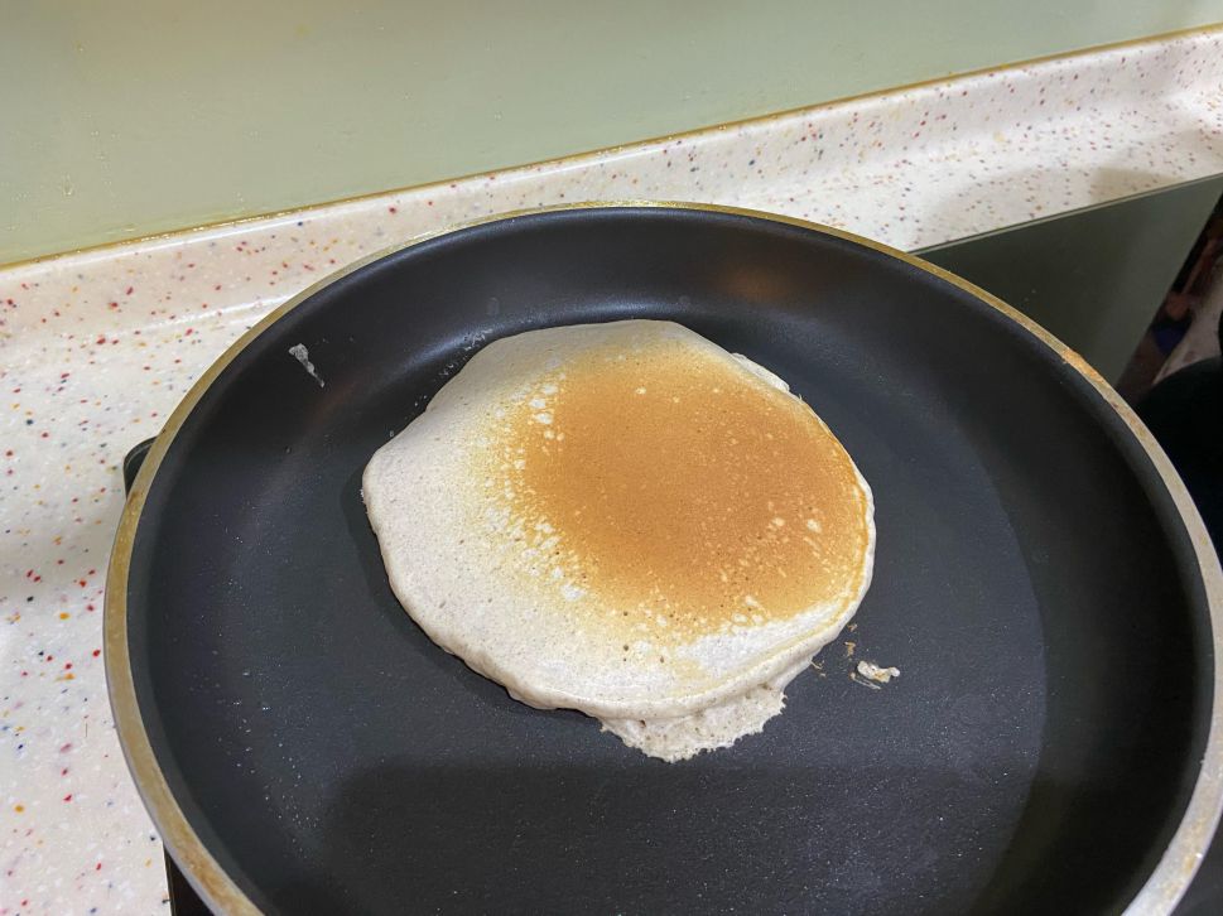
The true width of the pancake is 128 mm.
The estimated depth of the pancake from the camera is 285 mm.
